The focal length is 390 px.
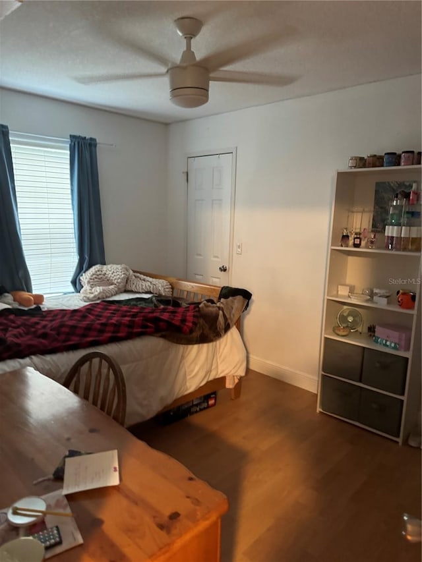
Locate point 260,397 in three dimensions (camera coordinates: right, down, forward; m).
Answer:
(0.41, 0.97, 3.23)

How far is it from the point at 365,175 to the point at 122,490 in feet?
8.69

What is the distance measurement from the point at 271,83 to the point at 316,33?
33.4 inches

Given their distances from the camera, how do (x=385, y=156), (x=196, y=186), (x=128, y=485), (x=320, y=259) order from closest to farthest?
(x=128, y=485) < (x=385, y=156) < (x=320, y=259) < (x=196, y=186)

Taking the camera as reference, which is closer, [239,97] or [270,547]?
[270,547]

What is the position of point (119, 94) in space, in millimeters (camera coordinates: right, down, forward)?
(-751, -1535, 3217)

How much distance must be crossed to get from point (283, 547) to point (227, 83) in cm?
286

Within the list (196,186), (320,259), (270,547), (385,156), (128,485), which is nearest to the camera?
(128,485)

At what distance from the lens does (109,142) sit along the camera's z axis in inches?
153

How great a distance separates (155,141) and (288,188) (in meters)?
1.74

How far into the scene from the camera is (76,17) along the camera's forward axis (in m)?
1.90

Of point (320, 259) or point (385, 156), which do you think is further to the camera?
point (320, 259)

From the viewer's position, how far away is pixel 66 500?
3.17ft

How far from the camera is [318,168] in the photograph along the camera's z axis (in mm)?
3150

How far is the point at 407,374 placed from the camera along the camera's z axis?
2.54 metres

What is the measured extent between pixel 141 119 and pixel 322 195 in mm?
2145

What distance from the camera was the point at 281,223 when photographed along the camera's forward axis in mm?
3430

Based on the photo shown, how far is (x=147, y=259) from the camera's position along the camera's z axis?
4422 mm

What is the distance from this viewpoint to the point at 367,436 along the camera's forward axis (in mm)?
2699

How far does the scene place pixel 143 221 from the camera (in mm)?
4324

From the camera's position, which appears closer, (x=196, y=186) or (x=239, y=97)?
(x=239, y=97)

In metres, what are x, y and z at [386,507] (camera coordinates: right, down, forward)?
(0.91, 1.18, 2.03)

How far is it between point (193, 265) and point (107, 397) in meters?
2.64
